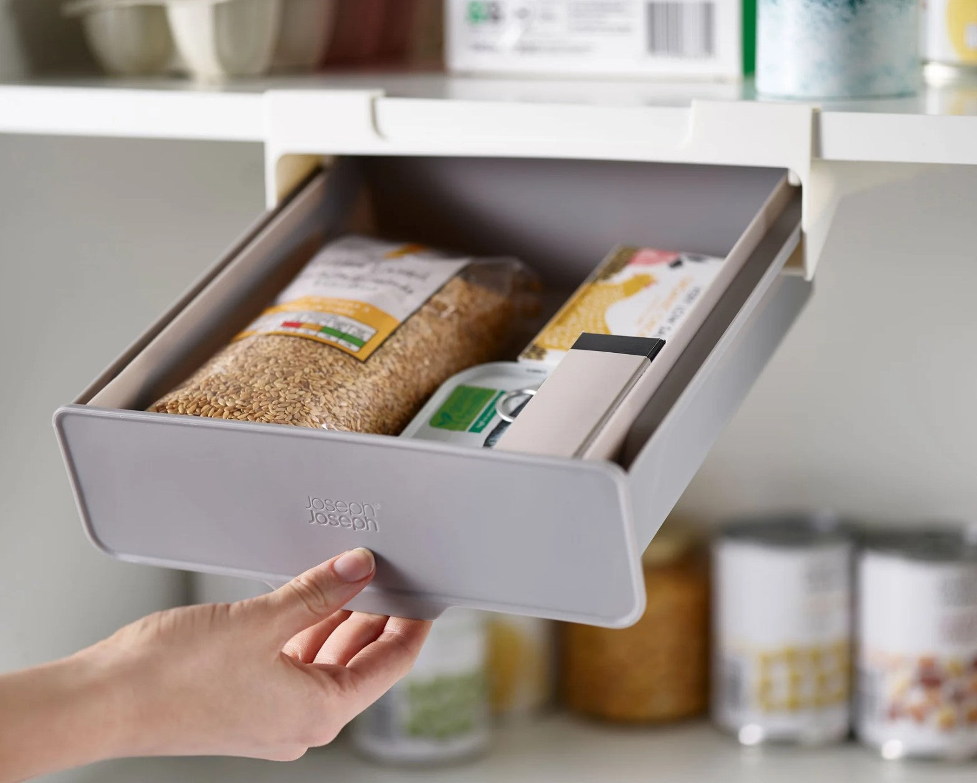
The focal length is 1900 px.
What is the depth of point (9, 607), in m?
1.028
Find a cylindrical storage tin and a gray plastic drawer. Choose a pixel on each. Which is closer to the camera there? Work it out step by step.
Cylindrical storage tin: pixel (782, 631), depth: about 106.5 cm
Gray plastic drawer: pixel (442, 486), depth: about 70.3 cm
Compare the depths: 70.3 < 106.5
Closer: gray plastic drawer
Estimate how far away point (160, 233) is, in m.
1.101
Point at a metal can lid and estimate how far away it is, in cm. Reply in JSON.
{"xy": [789, 530], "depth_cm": 110.0}
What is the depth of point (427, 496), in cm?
70.8
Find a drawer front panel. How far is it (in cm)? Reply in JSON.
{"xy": [359, 504], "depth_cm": 72.2}
